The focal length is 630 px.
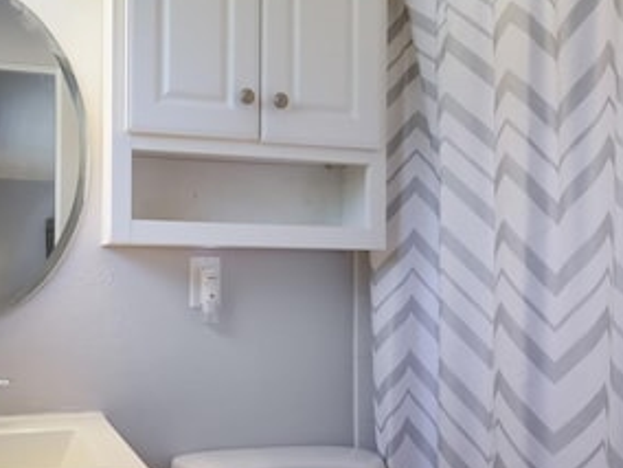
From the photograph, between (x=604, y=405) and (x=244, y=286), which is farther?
(x=244, y=286)

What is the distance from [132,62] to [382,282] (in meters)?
0.79

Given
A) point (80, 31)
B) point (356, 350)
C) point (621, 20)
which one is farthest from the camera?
point (356, 350)

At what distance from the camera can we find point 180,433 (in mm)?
1434

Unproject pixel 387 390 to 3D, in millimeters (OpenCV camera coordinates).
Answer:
(171, 384, 1581)

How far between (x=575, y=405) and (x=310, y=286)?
650 mm

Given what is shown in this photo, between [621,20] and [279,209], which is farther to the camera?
[279,209]

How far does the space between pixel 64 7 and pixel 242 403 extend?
1.02 m

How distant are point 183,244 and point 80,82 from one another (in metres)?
0.45

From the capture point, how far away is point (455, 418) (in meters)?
1.42

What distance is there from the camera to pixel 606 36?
116 centimetres

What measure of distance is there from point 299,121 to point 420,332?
58 centimetres

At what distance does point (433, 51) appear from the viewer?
1.54 m

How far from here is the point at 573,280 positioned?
1200 millimetres

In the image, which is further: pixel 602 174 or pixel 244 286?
pixel 244 286

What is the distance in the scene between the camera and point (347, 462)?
1.44 meters

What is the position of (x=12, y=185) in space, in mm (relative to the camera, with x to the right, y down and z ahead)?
(-674, -111, 1310)

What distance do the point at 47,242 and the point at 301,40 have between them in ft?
2.40

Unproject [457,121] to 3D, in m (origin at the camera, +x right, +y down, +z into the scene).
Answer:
(0.29, -0.24, 1.45)

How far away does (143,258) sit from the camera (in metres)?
1.43

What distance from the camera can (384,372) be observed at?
1593 mm

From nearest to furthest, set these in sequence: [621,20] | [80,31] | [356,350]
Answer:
[621,20] → [80,31] → [356,350]

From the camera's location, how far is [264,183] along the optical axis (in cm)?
159
